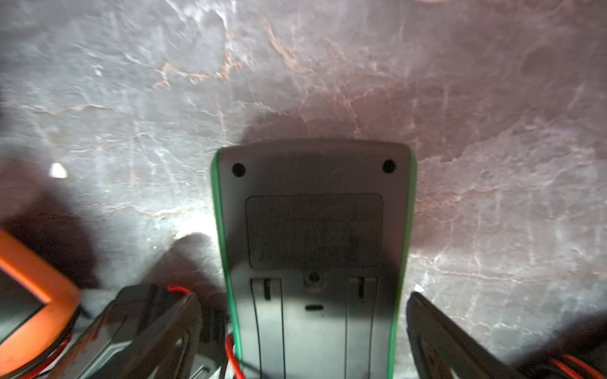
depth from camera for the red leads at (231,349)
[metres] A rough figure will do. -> 0.11m.
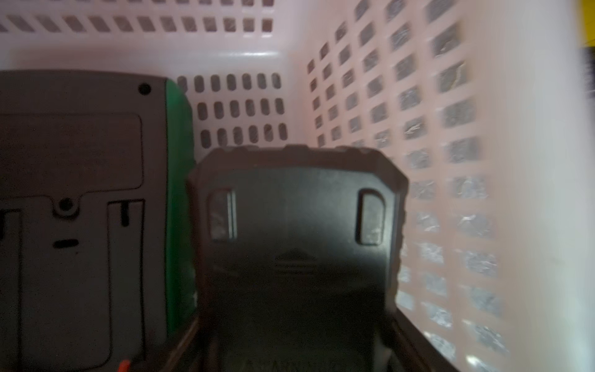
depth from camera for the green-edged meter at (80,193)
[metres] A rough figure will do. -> 0.09m.
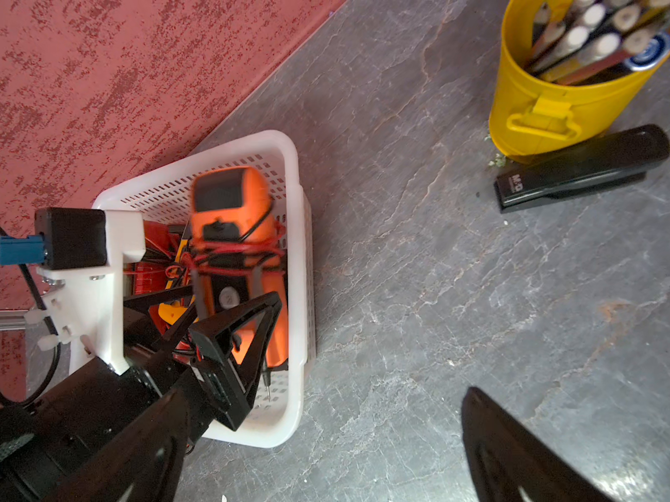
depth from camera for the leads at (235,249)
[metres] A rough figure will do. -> 0.23m.
